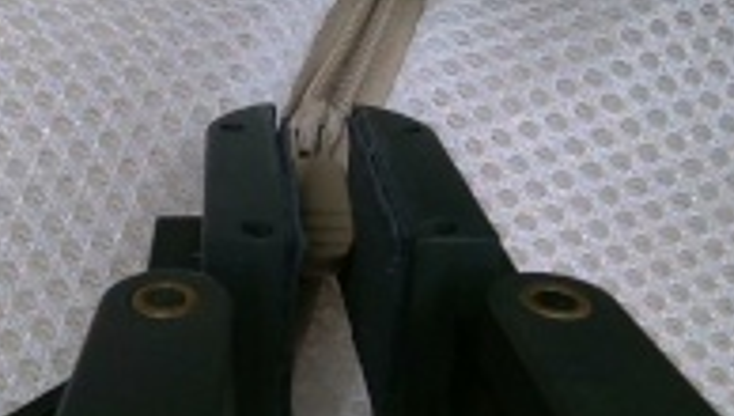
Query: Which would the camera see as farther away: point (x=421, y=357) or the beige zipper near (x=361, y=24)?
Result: the beige zipper near (x=361, y=24)
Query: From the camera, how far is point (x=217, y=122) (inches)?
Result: 4 inches
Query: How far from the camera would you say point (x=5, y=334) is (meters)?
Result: 0.11 meters
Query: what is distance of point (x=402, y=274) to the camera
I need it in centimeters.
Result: 8 centimeters
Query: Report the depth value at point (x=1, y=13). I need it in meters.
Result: 0.12 meters
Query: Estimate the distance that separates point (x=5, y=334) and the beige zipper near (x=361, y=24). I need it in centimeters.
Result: 7 centimeters
